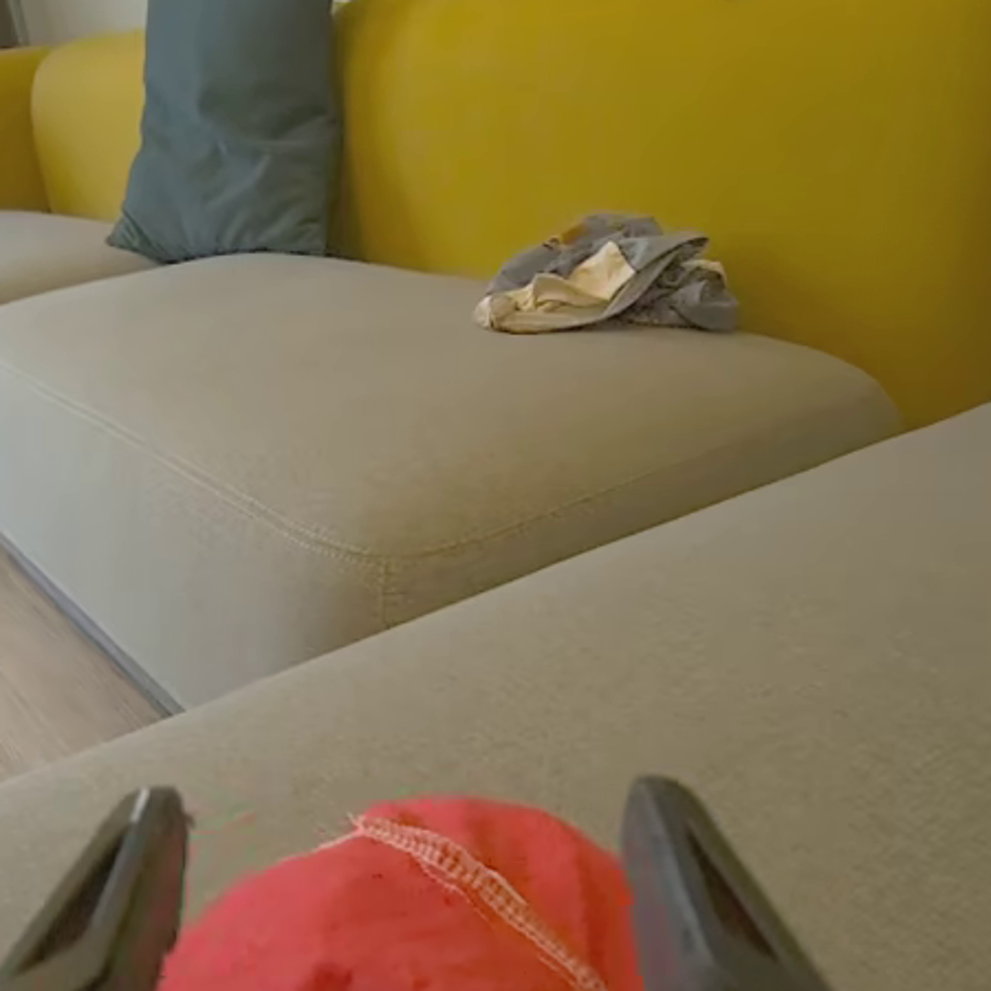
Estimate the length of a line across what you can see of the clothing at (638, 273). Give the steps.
Actual size ≈ 18.7 cm
Opposite edges: (498, 273), (723, 273)
Size in pixels = 723 - 498 = 225 px
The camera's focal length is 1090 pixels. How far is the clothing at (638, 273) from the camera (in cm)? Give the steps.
Depth = focal length * actual size / size in pixels = 1090 * 18.7 / 225 = 90.6 cm
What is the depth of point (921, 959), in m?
0.319
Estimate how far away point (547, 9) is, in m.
1.092
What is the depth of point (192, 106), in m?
1.471
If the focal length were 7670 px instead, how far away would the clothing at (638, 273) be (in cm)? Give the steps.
Depth = focal length * actual size / size in pixels = 7670 * 18.7 / 225 = 637.5 cm
